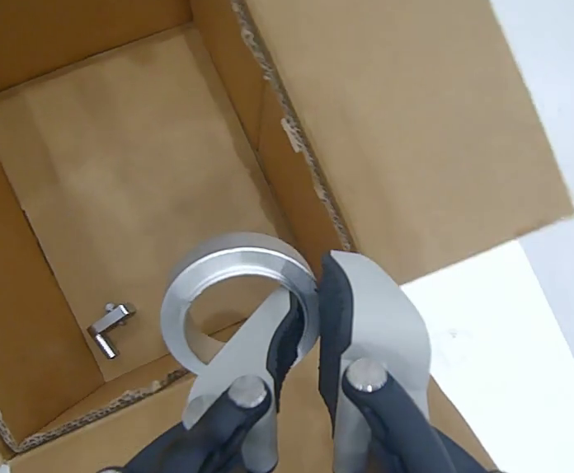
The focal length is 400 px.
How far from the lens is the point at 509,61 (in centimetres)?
20.6

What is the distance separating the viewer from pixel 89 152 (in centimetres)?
38.5

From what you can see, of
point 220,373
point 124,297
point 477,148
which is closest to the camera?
point 220,373

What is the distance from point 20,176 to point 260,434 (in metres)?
0.393

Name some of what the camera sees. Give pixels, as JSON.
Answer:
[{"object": "metal ring", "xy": [181, 298]}]

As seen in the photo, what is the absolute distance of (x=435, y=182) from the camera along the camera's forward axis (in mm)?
221

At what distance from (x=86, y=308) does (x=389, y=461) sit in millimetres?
364

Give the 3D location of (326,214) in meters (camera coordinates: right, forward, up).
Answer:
(0.022, 0.251, 0.014)

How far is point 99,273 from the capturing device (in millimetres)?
372

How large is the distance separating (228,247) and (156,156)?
0.300m

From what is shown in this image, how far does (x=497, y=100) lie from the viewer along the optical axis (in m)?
0.209

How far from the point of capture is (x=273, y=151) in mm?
324

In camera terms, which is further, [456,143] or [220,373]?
[456,143]

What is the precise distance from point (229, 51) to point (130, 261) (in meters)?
0.202

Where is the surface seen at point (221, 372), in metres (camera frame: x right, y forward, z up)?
(-0.017, 0.092, -0.032)

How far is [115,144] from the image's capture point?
0.388 meters

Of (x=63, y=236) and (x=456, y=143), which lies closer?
(x=456, y=143)

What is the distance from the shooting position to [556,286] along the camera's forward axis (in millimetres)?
1090
